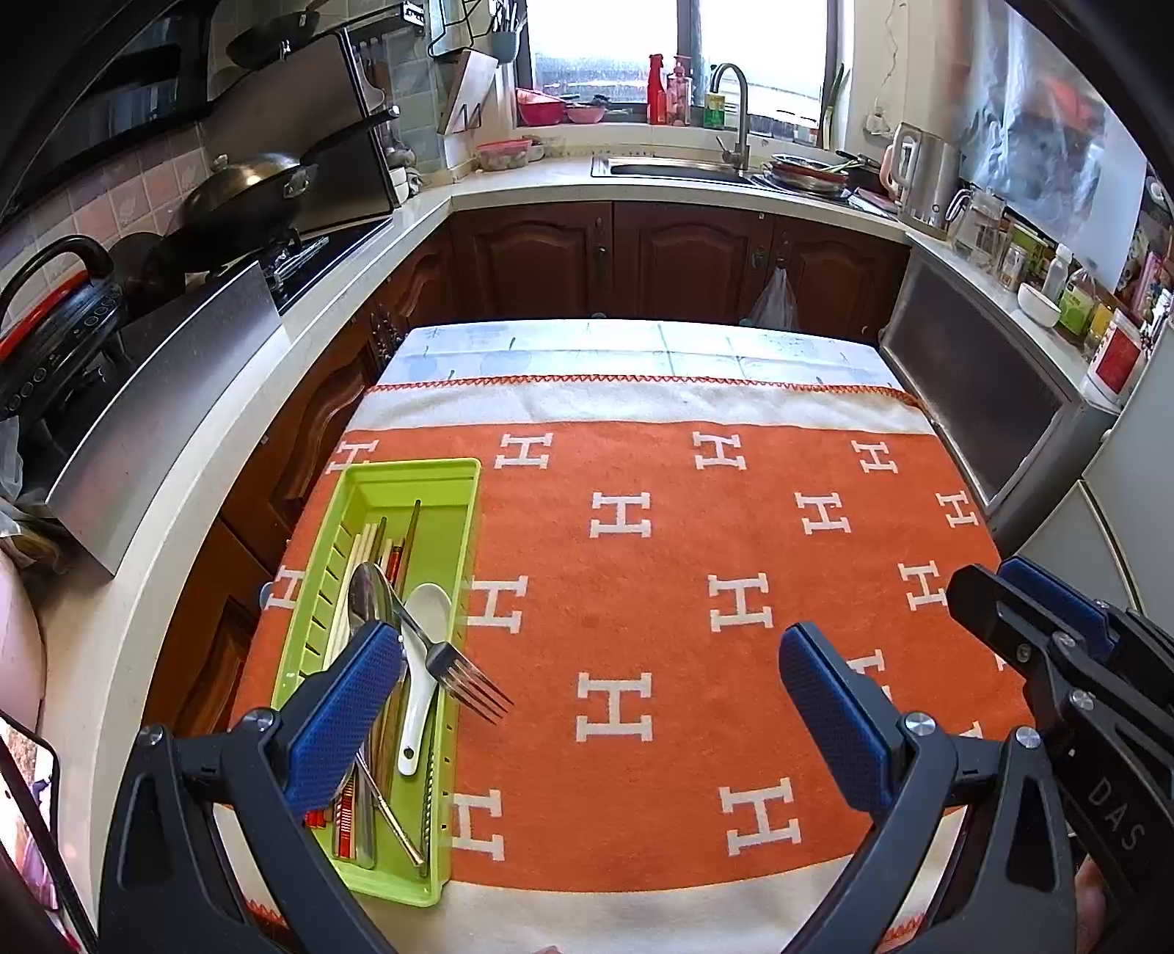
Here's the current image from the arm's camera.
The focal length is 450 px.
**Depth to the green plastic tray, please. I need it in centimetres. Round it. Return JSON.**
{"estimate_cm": 33}

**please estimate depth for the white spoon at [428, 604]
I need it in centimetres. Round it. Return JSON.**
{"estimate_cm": 28}

